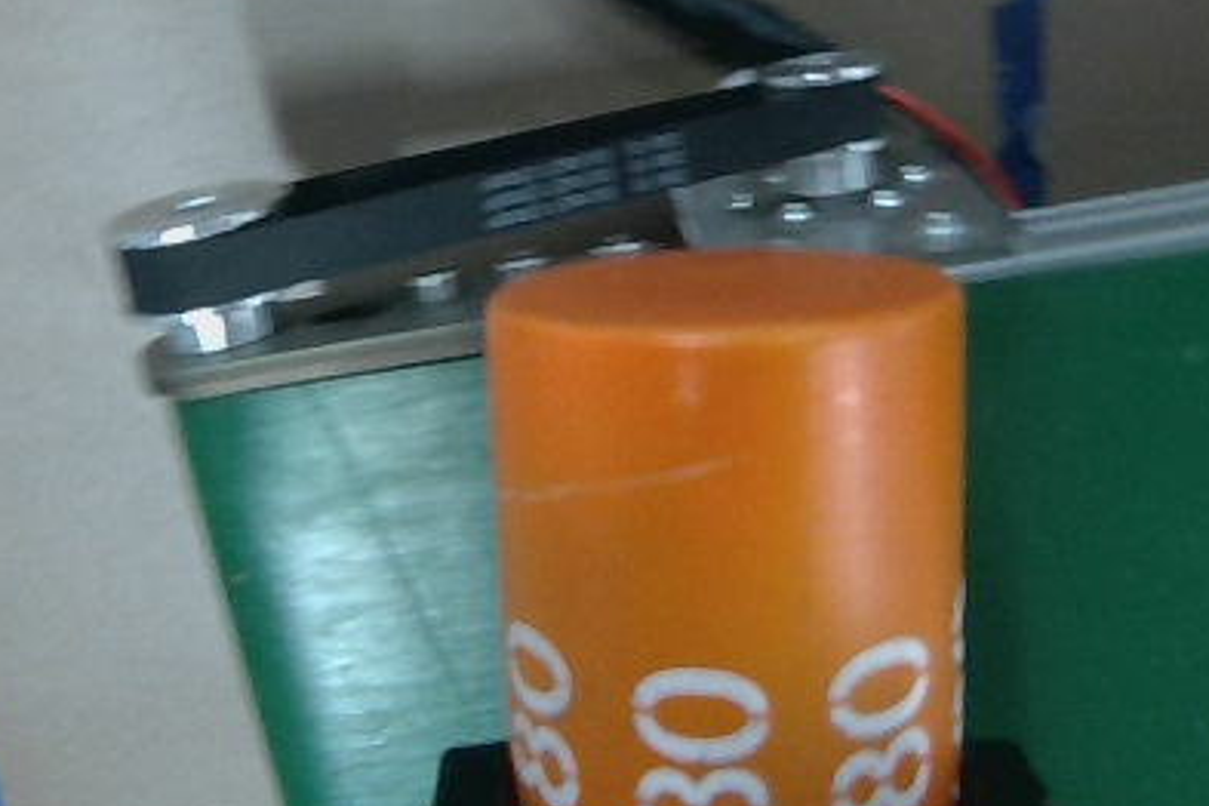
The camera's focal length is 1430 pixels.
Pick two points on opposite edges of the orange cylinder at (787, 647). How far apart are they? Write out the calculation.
Actual span: about 4.4 cm
Edges: (509, 647), (964, 647)
Span in the image = 964 - 509 = 455 px
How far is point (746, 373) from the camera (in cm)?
12.0
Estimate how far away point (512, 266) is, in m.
0.222
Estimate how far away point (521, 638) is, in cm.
13.7
